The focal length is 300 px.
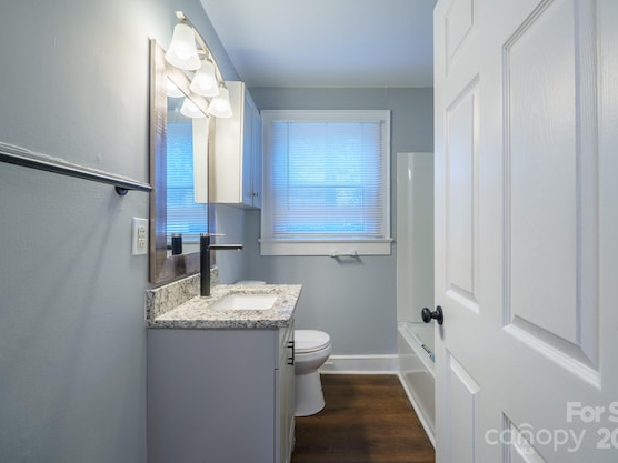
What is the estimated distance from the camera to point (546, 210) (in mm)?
500

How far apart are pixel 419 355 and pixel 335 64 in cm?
214

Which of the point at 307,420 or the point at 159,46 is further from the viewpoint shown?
the point at 307,420

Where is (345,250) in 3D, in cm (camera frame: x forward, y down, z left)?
(251, 16, -31)

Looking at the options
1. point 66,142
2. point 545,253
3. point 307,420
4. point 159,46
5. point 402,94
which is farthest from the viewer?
point 402,94

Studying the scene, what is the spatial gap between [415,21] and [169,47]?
1391 millimetres

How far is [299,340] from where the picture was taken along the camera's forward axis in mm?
1959

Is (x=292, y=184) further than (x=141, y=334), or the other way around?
(x=292, y=184)

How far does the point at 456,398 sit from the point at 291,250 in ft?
5.87

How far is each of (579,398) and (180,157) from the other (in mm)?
1484

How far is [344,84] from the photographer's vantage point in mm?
2484

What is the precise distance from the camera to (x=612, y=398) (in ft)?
1.23

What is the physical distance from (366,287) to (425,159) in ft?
3.90

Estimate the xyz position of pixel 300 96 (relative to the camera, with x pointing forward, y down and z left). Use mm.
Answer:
(2547, -1153, 62)

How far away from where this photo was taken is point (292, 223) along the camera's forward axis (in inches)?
101

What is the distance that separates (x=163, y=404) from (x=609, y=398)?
124 cm

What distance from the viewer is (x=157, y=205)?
118 centimetres

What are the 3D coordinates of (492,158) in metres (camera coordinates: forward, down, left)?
(0.66, -0.17, -0.43)

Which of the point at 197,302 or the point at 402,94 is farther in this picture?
the point at 402,94

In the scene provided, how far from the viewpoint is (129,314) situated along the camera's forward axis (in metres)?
1.02

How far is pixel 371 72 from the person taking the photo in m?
2.30

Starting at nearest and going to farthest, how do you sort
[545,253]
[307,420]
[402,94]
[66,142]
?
[545,253], [66,142], [307,420], [402,94]

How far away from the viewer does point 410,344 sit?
213cm
